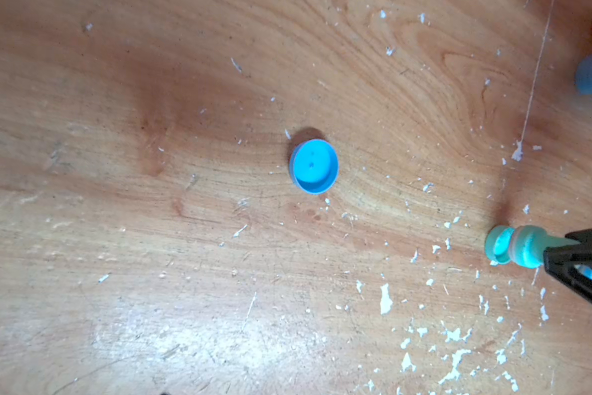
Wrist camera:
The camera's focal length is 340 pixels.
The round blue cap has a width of 27mm.
